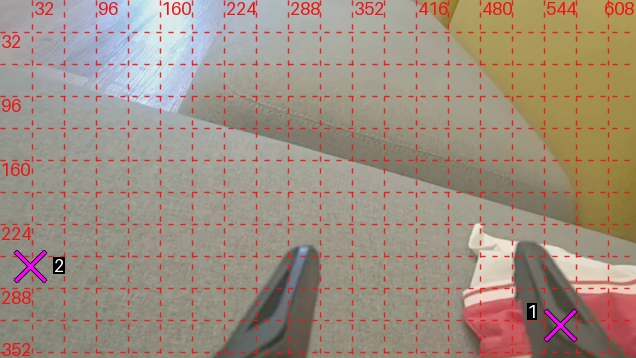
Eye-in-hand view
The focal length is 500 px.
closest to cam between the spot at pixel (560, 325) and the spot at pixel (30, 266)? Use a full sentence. Depth-wise, of the spot at pixel (560, 325) and the spot at pixel (30, 266), the nearer is the spot at pixel (560, 325).
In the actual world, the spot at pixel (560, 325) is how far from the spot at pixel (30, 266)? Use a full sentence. In the real scene, the spot at pixel (560, 325) and the spot at pixel (30, 266) are separated by 24.1 cm, point to point.
